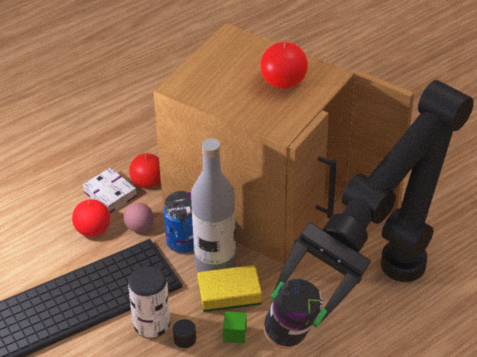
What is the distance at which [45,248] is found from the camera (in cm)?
222.2

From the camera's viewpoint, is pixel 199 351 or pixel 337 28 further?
pixel 337 28

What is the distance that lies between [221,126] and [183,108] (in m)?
0.080

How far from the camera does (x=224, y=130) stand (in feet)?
6.697

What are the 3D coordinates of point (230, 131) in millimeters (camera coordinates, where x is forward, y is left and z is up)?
(2033, 14, 82)

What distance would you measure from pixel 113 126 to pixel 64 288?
0.460m

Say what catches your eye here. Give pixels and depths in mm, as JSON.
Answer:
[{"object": "bottle", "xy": [213, 213], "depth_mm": 2042}, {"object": "ball", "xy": [138, 217], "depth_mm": 2208}]

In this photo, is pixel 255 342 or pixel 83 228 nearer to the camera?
pixel 255 342

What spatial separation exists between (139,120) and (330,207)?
0.535 meters

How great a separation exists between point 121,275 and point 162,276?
6.49 inches

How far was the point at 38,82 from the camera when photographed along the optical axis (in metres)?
2.569

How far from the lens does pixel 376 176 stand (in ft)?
6.577

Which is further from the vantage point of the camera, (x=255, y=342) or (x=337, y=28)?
(x=337, y=28)

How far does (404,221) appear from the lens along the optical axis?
2078 millimetres

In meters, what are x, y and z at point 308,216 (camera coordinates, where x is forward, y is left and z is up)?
(2.157, -0.129, -0.070)

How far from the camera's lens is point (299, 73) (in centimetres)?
204.6

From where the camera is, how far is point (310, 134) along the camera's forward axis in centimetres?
200.7

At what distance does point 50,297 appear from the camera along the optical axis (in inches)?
83.22
